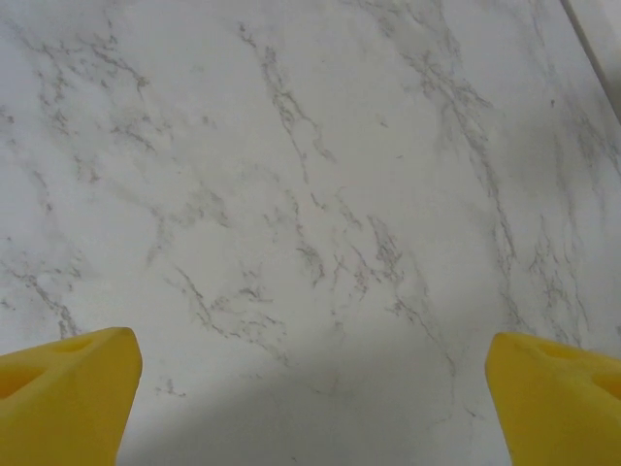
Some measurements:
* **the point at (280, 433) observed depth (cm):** 21.1
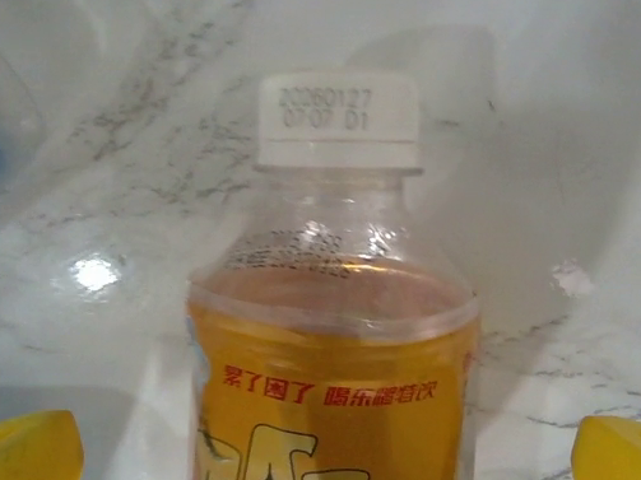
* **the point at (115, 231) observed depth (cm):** 13.4
